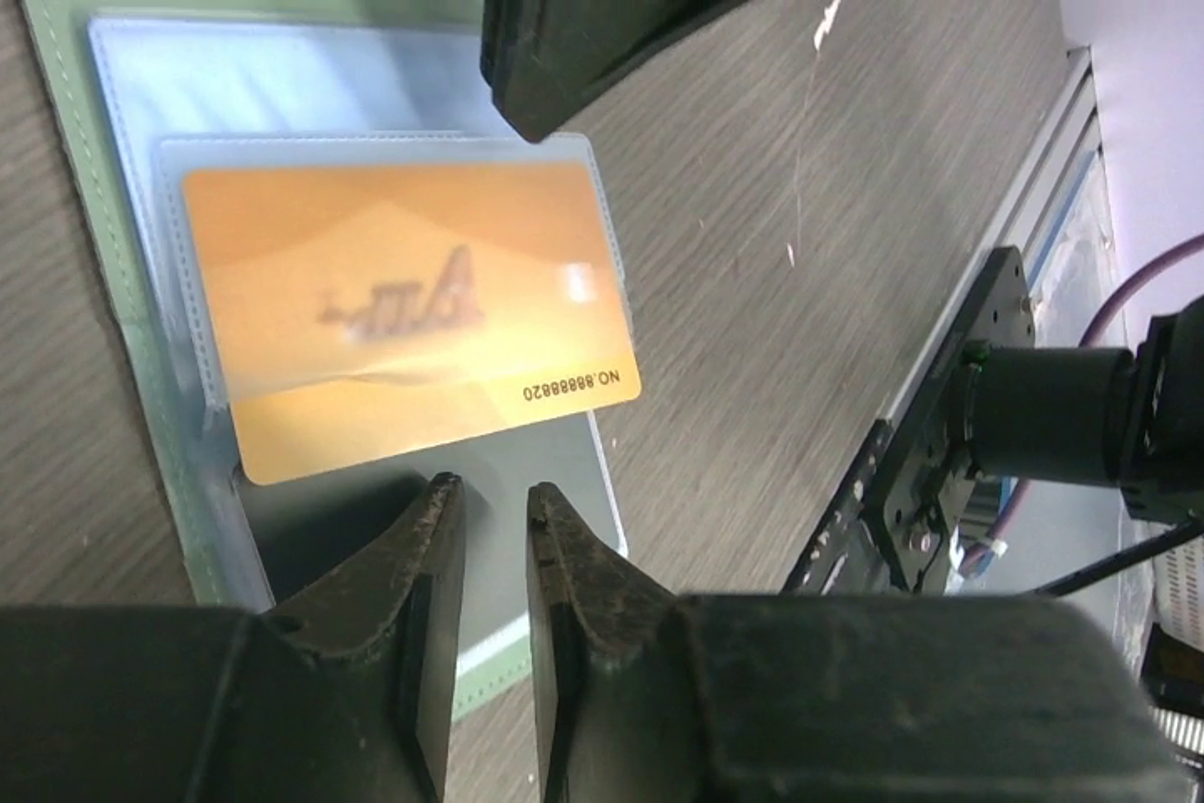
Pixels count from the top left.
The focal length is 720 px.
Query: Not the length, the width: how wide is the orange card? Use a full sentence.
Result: The orange card has a width of 2.2 inches.
